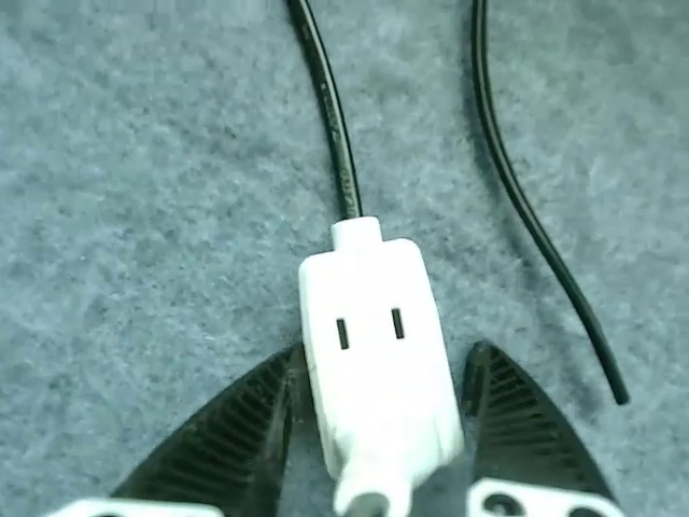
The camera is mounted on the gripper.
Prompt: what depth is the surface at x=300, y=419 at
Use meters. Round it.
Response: 0.11 m

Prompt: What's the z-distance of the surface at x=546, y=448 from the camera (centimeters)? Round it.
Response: 9 cm

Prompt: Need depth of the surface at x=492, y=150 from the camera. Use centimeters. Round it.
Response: 12 cm

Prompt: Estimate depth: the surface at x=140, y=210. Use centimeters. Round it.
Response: 12 cm

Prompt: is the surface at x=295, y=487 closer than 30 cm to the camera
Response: yep

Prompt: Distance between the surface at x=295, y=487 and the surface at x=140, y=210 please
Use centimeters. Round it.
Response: 8 cm

